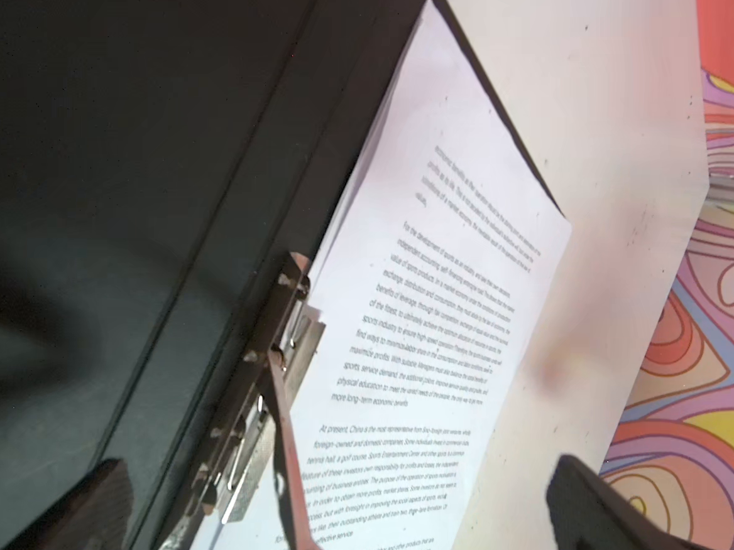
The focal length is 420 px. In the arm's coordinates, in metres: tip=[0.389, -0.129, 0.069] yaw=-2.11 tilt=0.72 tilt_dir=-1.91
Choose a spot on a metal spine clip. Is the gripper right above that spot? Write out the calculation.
Metal spine clip: at (247, 431)
Where the gripper would land: (290, 453)
Offset right in the picture ≈ 0.009 m, ignoring height (the point only appears left of the landing spot because of the viewpoint)
Offset up in the picture ≈ -0.023 m, ignoring height (the point only appears above the landing spot because of the viewpoint)
Picture right, in the arm's axes = (cos(yaw), sin(yaw)) = (cos(-2.11), sin(-2.11)) = (-0.513, -0.858)
Picture up, in the arm's axes = (-sin(yaw), cos(yaw)) = (0.858, -0.513)
Move = offset right × picture right + offset up × picture up = 0.009 × (-0.513, -0.858) + (-0.023) × (0.858, -0.513) = (-0.024, 0.004) m
Target = tip + move = (0.389, -0.129) + (-0.024, 0.004) = (0.365, -0.125) m
Length of the move = √((-0.024)² + 0.004²) = 0.024 m
Lined up (within 0.02 m)? 0.024 ≥ 0.02, so no
